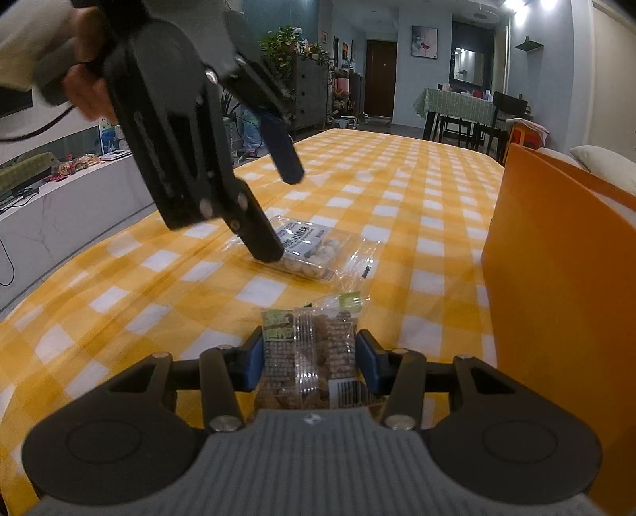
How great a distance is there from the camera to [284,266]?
21.6 centimetres

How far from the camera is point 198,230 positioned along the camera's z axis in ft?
0.896

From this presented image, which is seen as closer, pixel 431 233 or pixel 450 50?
pixel 431 233

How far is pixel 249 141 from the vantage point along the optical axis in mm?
2463

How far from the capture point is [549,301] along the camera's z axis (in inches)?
4.28

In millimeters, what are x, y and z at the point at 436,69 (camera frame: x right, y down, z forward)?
(1990, -3187, 3734)

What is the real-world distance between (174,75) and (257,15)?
3.092 meters

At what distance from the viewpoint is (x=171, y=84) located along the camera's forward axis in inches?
2.70

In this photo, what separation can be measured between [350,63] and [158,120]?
228.10 inches

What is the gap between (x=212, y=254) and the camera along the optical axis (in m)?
0.236

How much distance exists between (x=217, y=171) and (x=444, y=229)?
26.3 centimetres

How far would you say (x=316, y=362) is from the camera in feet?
0.382

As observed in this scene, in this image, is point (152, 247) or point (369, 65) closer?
point (152, 247)

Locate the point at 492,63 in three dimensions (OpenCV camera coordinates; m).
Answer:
(2.925, -3.317, 3.337)

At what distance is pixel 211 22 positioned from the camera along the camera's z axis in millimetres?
86

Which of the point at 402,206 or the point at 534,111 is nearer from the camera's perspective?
the point at 402,206

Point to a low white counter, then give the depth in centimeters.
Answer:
(59,206), 88.6 centimeters
